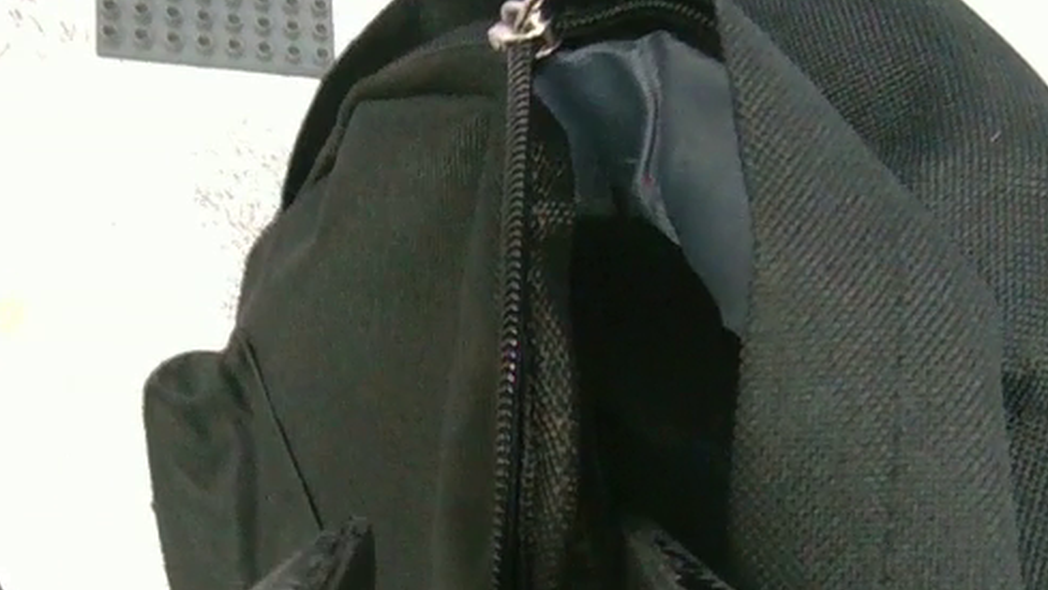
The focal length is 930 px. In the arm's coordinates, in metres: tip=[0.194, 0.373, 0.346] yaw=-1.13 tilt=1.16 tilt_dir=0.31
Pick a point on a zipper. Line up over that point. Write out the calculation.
Zipper: pixel (521, 35)
Spot straight below the gripper: (490, 534)
Error right in the image ≈ -0.008 m, ignoring height (the point only appears right of the landing spot because of the viewpoint)
Error up in the image ≈ 0.061 m
Image right, in the arm's axes = (cos(yaw), sin(yaw)) = (cos(-1.13), sin(-1.13)) = (0.427, -0.904)
Image up, in the arm's axes = (-sin(yaw), cos(yaw)) = (0.904, 0.427)
Move = error right × image right + error up × image up = -0.008 × (0.427, -0.904) + 0.061 × (0.904, 0.427) = (0.052, 0.033) m
Target = tip + move = (0.194, 0.373) + (0.052, 0.033) = (0.246, 0.406) m
Distance to move = √(0.052² + 0.033²) = 0.062 m
Lined up already (within 0.02 m)? 0.062 ≥ 0.02, so no
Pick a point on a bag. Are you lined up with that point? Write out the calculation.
Bag: pixel (551, 312)
Spot straight below the gripper: (490, 534)
Error right in the image ≈ -0.001 m
Error up in the image ≈ 0.025 m
Image right, in the arm's axes = (cos(yaw), sin(yaw)) = (cos(-1.13), sin(-1.13)) = (0.427, -0.904)
Image up, in the arm's axes = (-sin(yaw), cos(yaw)) = (0.904, 0.427)
Move = error right × image right + error up × image up = -0.001 × (0.427, -0.904) + 0.025 × (0.904, 0.427) = (0.022, 0.012) m
Target = tip + move = (0.194, 0.373) + (0.022, 0.012) = (0.216, 0.385) m
Distance to move = √(0.022² + 0.012²) = 0.025 m
Lined up (within 0.02 m)? 0.025 ≥ 0.02, so no
